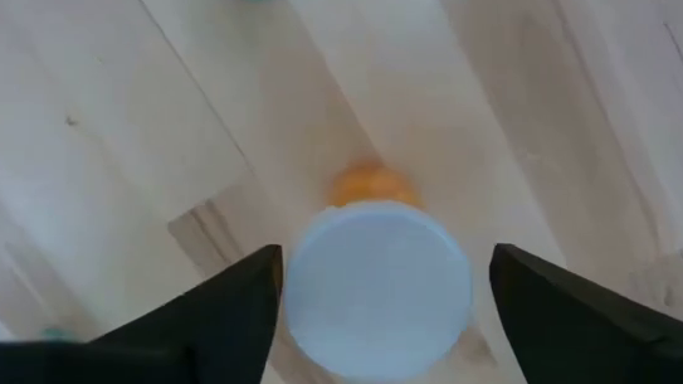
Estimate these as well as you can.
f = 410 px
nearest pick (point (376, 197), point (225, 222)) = Point (376, 197).
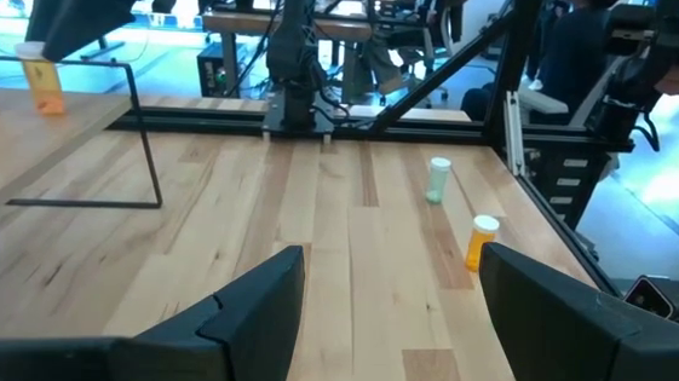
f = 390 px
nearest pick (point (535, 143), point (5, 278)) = Point (5, 278).
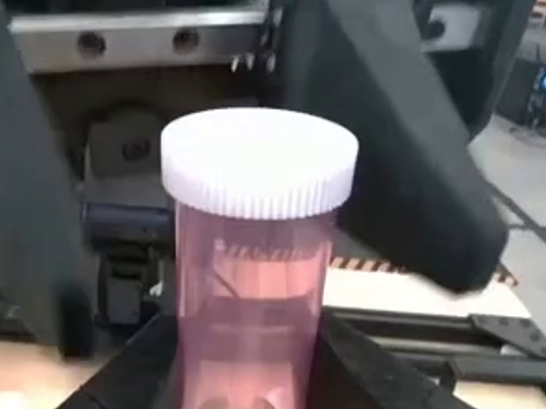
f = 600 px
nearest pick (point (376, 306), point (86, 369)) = Point (86, 369).
